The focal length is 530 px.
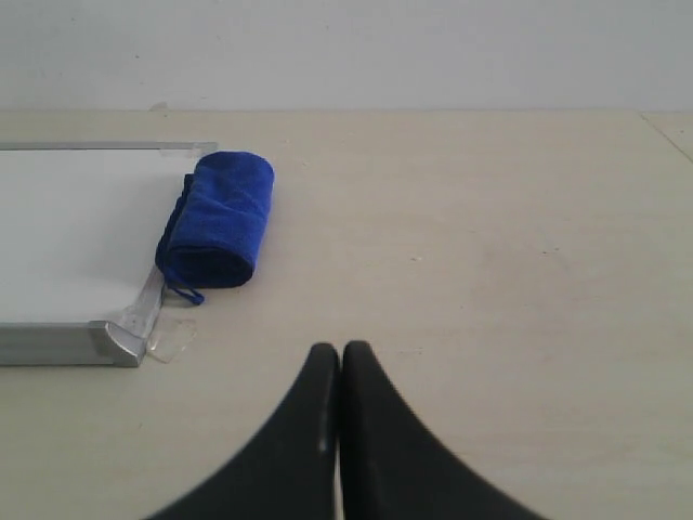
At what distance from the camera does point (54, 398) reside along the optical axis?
31.4 cm

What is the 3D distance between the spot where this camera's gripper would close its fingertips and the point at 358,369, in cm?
2.1

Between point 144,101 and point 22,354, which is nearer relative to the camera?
point 22,354

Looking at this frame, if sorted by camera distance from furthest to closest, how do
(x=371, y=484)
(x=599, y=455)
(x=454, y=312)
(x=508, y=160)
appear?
(x=508, y=160) → (x=454, y=312) → (x=599, y=455) → (x=371, y=484)

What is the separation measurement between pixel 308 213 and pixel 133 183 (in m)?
0.176

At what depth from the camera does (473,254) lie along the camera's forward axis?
16.77 inches

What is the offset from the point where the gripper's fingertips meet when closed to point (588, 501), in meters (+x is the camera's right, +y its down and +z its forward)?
(0.120, 0.097, 0.144)

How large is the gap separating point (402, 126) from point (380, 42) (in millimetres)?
96

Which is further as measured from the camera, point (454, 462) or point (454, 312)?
point (454, 312)

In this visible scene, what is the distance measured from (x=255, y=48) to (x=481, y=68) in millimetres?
263

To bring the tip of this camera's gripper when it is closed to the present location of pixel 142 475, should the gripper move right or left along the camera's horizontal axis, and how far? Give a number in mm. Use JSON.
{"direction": "left", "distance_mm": 103}

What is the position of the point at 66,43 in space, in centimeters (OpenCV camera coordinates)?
(-31.5, -22.0, 61.1)

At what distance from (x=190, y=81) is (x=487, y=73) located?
1.155 feet

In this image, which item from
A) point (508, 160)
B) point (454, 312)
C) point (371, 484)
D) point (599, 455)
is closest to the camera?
point (371, 484)

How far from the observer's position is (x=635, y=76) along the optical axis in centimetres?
63.2

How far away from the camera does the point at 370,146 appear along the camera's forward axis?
58.0cm

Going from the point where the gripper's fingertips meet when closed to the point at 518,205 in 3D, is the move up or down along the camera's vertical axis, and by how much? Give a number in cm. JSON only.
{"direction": "up", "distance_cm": 6.2}

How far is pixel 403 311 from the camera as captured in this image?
1.221 ft

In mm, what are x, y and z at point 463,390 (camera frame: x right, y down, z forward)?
(70, 90, 317)

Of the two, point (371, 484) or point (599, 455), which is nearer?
point (371, 484)

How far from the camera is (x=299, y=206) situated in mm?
483

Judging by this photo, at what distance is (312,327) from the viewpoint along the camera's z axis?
36.0 cm

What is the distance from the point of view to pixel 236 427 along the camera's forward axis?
0.974 feet

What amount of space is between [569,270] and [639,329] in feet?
0.221

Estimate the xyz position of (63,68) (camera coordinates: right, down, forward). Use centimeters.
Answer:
(-32.8, -19.8, 62.8)

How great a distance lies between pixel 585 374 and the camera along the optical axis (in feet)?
1.077

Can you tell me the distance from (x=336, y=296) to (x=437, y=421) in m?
0.119
